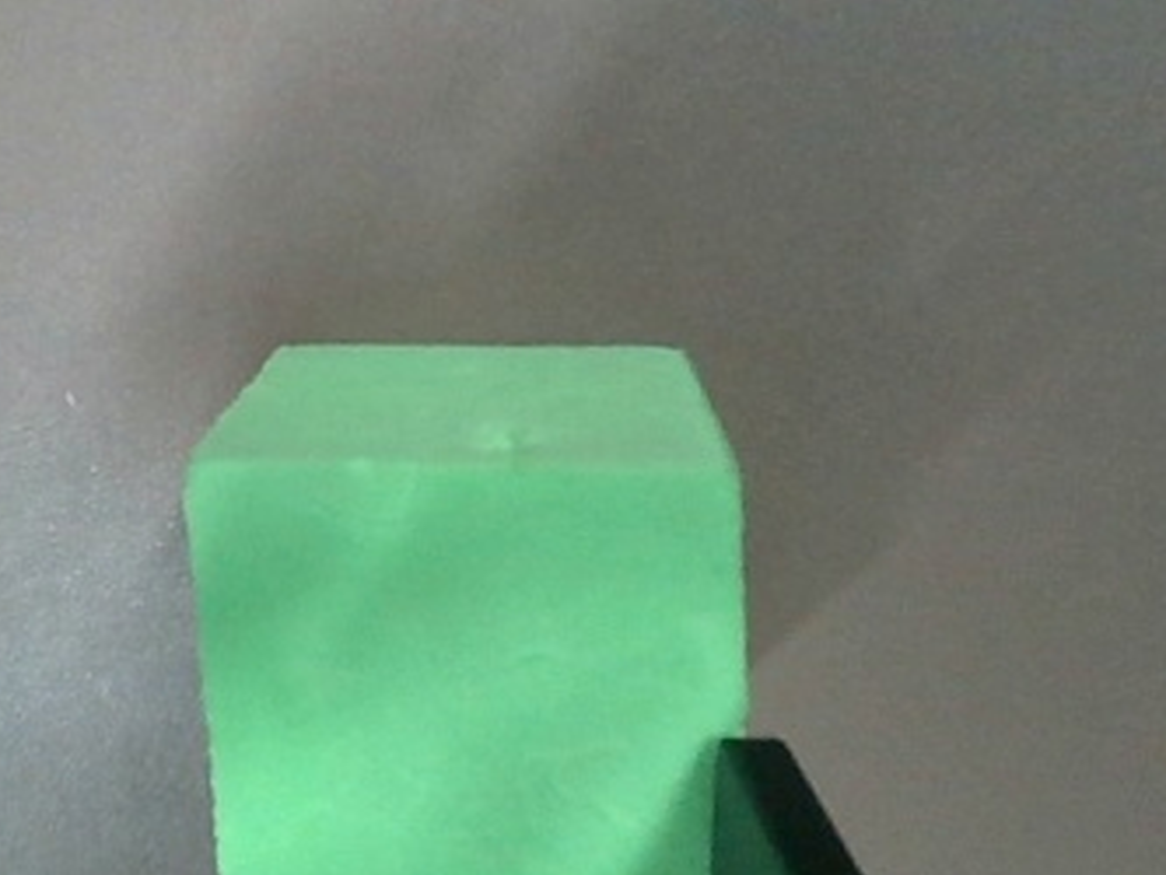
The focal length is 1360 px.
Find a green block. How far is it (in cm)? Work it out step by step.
Position in the image: (467, 554)
Opposite edges: (204, 661), (744, 661)
Size in the image = 744 - 204 = 540 px
Real size: about 5.8 cm
Distance = focal length * real size / size in the image = 1360 * 5.8 / 540 = 14.6 cm
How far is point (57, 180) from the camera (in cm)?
20.4
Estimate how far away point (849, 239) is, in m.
0.194
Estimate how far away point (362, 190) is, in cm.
20.0
